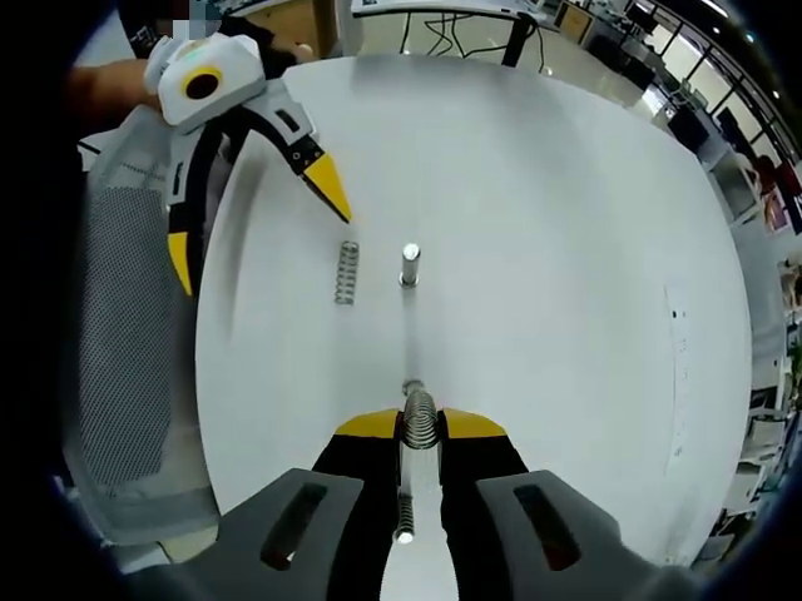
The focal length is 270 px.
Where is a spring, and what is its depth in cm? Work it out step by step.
Position in the image: (348, 249)
Endpoints: (344, 303), (350, 242)
Size in pixels = √((350 − 344)² + (303 − 242)²) = 61 px
Actual size ≈ 5.3 cm
Depth = focal length × actual size / size in pixels = 270 × 5.3 / 61 = 23.5 cm
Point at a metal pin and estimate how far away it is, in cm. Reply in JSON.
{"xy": [410, 256], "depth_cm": 16.6}
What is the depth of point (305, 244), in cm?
22.6
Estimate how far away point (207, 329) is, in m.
0.200
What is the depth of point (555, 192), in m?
0.258
